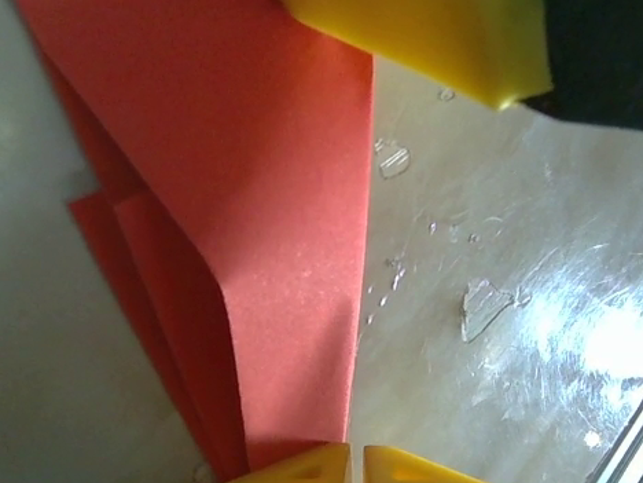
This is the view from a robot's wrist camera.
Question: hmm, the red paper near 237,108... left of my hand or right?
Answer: To grasp the red paper near 237,108, the jaws have to slide left.

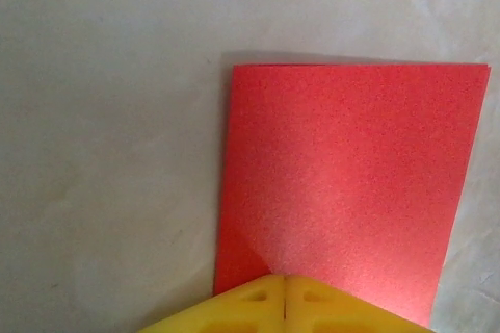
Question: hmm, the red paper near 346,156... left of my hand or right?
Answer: To grasp the red paper near 346,156, the jaws have to slide right.

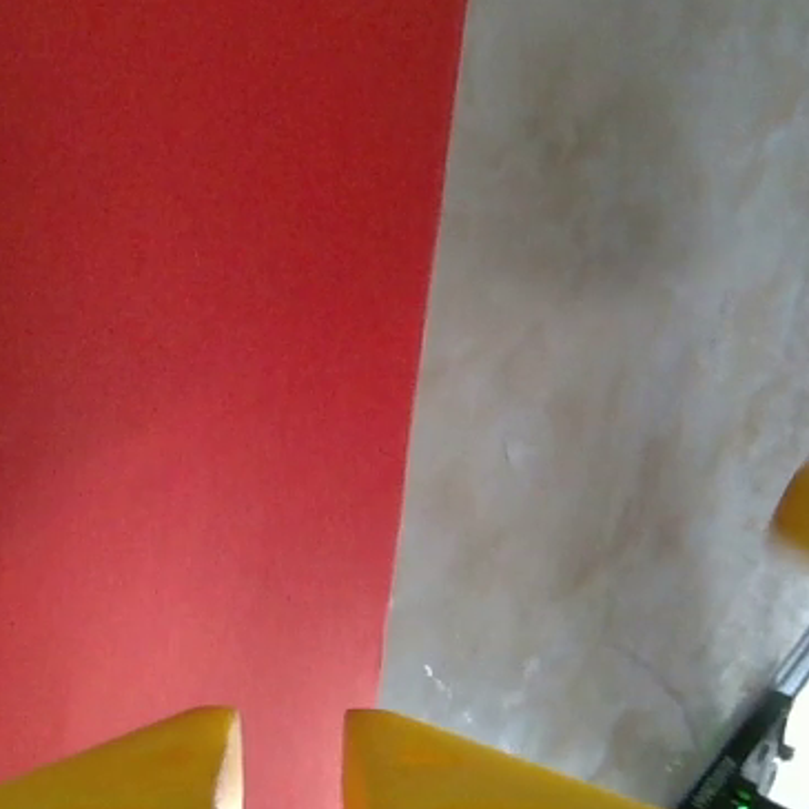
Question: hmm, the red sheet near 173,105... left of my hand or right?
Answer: To grasp the red sheet near 173,105, the jaws have to slide left.

